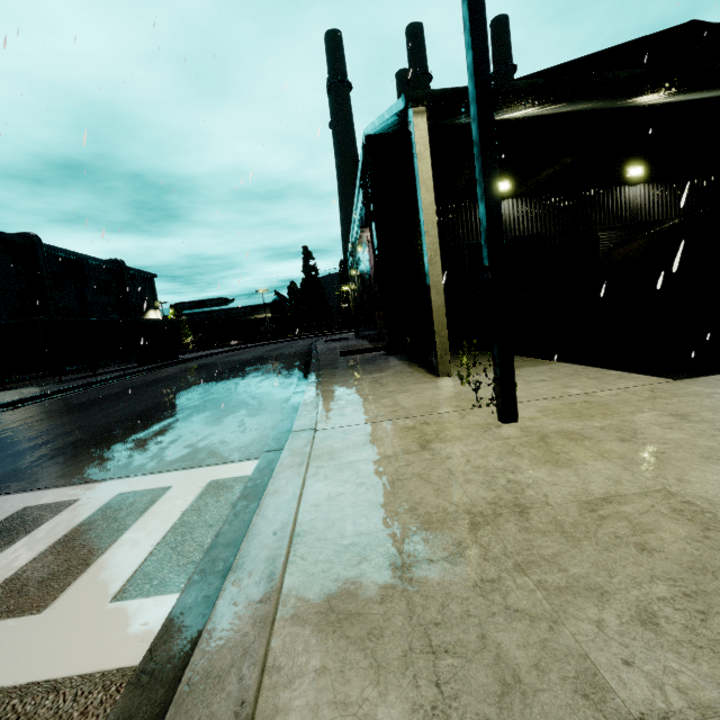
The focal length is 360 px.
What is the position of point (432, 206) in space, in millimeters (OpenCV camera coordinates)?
(1424, -3013, 7062)

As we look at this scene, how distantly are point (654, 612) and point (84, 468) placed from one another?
6430 millimetres

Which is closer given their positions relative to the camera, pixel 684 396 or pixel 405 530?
pixel 405 530

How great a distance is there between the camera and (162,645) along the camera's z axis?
1890 mm

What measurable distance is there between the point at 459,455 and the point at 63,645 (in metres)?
3.04

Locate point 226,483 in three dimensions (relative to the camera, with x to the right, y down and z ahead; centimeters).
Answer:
(-151, 140, 408)

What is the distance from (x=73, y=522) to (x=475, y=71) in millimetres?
6100

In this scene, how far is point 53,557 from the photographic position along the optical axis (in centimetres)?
299

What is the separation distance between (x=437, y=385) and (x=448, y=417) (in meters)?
2.13

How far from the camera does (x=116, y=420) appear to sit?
8641mm

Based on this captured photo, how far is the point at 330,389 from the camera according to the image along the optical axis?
7.62 metres

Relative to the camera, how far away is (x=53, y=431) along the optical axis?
27.0ft

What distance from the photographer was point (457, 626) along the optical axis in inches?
61.4

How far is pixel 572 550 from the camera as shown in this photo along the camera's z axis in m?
1.93

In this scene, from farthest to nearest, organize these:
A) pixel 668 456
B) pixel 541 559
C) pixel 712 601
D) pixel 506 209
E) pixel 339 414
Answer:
pixel 506 209
pixel 339 414
pixel 668 456
pixel 541 559
pixel 712 601

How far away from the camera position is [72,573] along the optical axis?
2.74 meters

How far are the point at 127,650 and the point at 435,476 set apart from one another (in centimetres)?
225

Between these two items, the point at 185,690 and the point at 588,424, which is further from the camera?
the point at 588,424

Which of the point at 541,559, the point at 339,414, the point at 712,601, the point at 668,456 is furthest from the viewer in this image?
the point at 339,414

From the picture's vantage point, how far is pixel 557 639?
1440 millimetres

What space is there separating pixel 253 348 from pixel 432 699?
1787 inches

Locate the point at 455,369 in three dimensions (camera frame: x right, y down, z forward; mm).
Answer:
(2168, 218, 8211)

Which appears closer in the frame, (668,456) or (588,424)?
(668,456)
